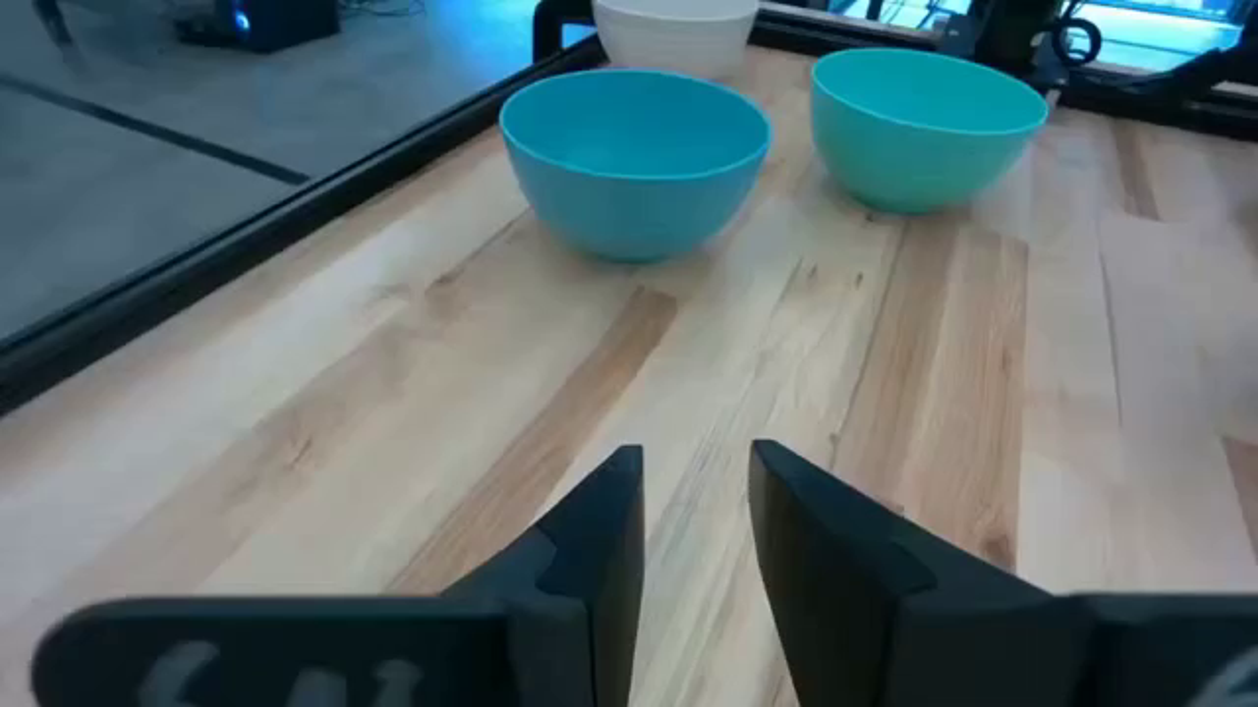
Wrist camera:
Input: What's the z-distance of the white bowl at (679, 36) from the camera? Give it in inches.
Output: 20.6 in
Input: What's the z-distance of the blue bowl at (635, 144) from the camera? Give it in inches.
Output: 16.5 in
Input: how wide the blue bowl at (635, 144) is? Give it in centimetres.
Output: 12.5 cm
